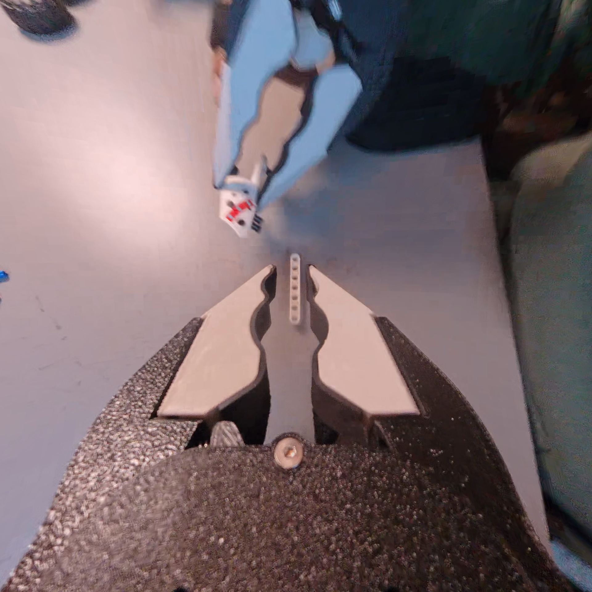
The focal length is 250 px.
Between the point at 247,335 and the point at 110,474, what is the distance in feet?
0.158

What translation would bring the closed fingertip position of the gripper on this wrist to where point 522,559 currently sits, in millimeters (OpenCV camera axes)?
(38, 59, -111)

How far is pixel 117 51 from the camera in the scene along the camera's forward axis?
261mm

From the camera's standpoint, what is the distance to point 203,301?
0.610ft

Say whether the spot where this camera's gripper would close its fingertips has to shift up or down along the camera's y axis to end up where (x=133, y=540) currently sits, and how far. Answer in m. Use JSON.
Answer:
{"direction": "down", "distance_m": 0.055}

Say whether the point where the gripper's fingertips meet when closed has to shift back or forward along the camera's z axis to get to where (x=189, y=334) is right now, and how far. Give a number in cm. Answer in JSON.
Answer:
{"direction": "back", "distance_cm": 6.5}

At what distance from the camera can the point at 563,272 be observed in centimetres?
16.9

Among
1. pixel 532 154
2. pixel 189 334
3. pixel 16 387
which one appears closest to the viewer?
pixel 189 334

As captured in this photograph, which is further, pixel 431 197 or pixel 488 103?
pixel 488 103

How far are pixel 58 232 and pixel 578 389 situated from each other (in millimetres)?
380

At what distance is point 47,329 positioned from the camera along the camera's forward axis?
0.553 ft

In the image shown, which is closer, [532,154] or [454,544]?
[454,544]

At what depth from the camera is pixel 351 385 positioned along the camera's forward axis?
0.232 ft

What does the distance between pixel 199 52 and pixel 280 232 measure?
24.0 cm

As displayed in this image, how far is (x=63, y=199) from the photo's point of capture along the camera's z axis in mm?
202

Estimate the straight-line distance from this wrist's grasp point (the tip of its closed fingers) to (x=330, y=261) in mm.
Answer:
64

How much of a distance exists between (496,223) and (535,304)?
100 mm

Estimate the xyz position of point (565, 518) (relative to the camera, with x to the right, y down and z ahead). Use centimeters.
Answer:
(18.1, 15.0, 16.7)

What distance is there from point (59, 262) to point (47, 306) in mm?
34

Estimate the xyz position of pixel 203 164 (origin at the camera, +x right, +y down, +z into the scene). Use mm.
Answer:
(-84, -120, 227)

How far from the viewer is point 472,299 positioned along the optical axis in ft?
0.682

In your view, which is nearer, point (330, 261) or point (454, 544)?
point (454, 544)

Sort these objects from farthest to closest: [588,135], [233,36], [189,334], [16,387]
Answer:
[588,135]
[16,387]
[233,36]
[189,334]

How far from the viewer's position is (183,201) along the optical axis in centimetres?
21.2

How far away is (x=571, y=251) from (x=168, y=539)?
25.1 centimetres

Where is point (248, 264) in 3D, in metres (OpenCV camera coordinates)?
(-0.038, -0.025, 0.199)

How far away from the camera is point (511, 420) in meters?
0.178
